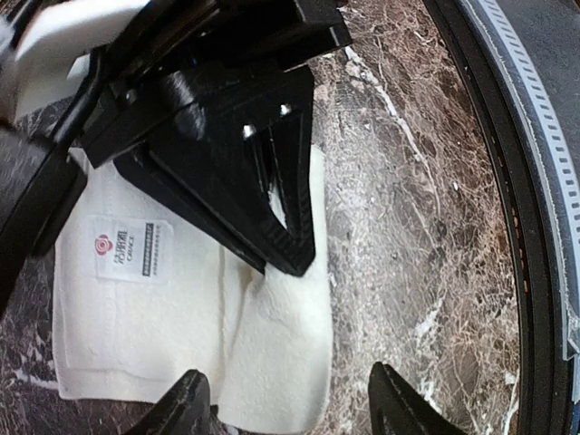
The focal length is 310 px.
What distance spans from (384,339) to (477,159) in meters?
0.14

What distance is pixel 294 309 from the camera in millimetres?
117

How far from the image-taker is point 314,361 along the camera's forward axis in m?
0.11

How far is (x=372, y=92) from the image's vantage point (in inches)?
7.45

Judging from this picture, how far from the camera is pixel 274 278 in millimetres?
121

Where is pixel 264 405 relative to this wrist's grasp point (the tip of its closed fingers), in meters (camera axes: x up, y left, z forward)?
(-0.021, 0.010, 0.018)

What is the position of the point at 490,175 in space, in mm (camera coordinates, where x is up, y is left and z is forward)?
(31, -150, 189)

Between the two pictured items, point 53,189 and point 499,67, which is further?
point 499,67

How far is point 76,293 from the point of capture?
0.14 meters

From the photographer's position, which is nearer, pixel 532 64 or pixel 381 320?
pixel 381 320

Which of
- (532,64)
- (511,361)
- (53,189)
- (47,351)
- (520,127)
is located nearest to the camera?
(53,189)

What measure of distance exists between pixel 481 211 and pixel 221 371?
0.19 meters

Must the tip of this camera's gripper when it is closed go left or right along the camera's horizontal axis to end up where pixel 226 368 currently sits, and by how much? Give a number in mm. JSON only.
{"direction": "left", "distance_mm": 27}

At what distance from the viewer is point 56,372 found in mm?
131

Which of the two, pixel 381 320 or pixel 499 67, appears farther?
pixel 499 67

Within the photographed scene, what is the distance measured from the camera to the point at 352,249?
16.6 cm

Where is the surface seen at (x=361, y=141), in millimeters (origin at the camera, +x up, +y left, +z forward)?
(46, -48, 180)

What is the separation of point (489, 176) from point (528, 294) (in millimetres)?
92

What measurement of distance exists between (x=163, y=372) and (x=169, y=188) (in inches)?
3.87

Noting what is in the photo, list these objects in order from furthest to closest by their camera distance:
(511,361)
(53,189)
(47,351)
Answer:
1. (511,361)
2. (47,351)
3. (53,189)

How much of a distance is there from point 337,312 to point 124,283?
0.11 metres

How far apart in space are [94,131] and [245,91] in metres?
0.05

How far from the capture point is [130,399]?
131 millimetres

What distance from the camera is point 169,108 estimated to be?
2.66 inches

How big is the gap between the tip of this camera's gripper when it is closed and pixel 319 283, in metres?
0.04

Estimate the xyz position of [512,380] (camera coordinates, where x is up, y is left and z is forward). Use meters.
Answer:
(-0.116, -0.165, 0.159)

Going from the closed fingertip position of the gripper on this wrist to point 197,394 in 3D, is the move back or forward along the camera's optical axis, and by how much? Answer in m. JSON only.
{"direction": "back", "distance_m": 0.019}
